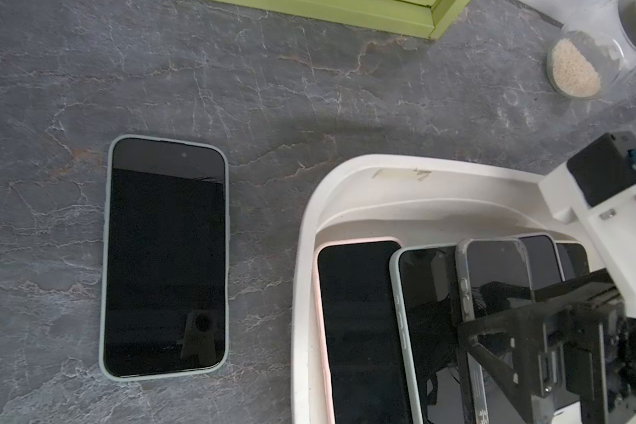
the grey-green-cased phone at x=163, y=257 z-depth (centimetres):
22.6
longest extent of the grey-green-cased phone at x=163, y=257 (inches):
6.0
